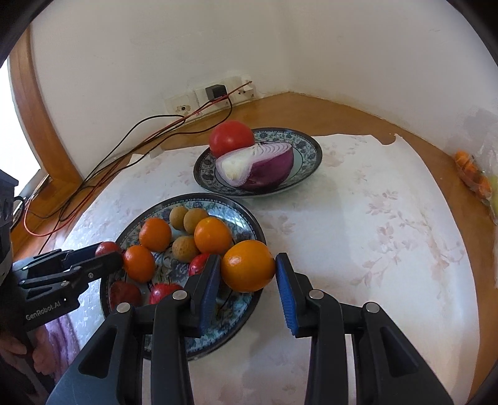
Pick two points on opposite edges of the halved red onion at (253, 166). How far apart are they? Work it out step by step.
Physical span ≈ 7.7 cm
Endpoints: (218, 170), (293, 162)
Apparent span = √((293 - 218)² + (170 - 162)²) = 75 px
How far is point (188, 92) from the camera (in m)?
0.450
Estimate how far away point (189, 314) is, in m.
0.069
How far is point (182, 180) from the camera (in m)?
0.275
